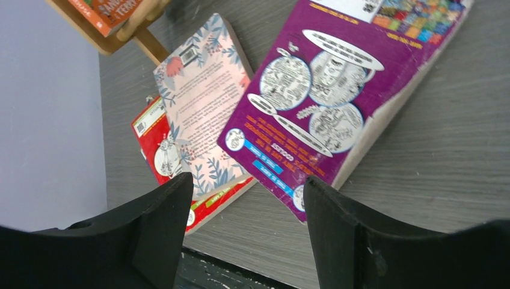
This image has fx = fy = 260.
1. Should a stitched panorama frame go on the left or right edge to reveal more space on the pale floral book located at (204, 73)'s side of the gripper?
Left.
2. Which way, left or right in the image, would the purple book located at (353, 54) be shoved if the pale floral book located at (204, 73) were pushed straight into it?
Right.
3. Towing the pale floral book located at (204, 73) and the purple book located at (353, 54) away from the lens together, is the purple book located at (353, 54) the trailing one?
Yes.
